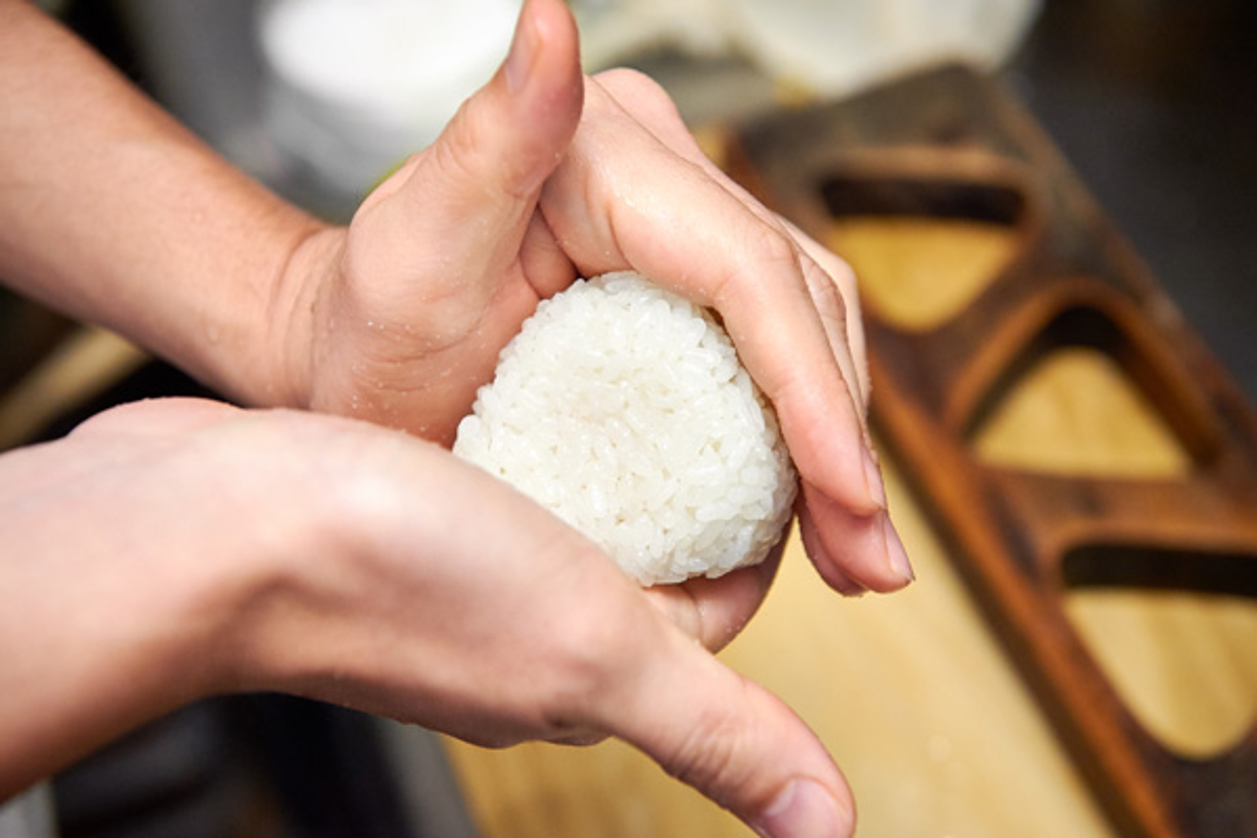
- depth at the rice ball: 35.9 cm
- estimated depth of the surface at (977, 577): 47.4 cm
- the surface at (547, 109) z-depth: 32.1 cm
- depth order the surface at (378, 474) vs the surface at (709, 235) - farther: the surface at (709, 235)
